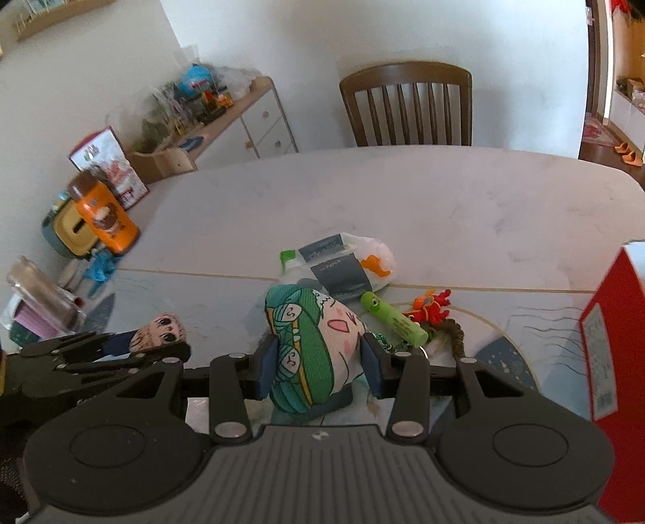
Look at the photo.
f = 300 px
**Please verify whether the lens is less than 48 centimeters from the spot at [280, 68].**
no

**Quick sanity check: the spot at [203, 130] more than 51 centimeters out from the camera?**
yes

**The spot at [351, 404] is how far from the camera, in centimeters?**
24.9 centimeters

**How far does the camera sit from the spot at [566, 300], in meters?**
0.238 meters

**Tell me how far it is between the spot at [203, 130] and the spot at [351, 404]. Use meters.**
0.898 meters

